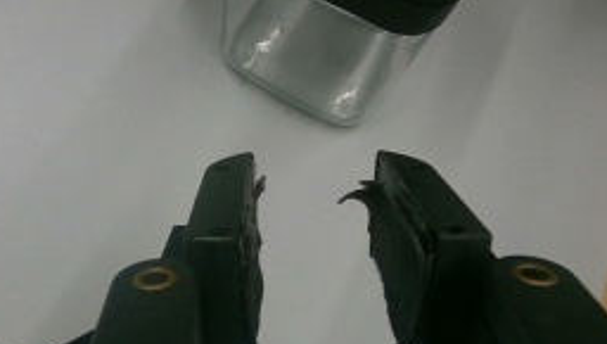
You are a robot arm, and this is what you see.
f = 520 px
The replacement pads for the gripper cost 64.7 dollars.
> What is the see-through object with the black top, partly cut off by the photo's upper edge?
A clear jar or container
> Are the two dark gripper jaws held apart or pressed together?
Held apart
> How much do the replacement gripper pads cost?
64.7 dollars
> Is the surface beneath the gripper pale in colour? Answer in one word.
Yes
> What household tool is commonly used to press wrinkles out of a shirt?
A clothes iron
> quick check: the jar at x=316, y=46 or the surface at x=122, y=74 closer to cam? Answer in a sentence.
That would be the jar at x=316, y=46.
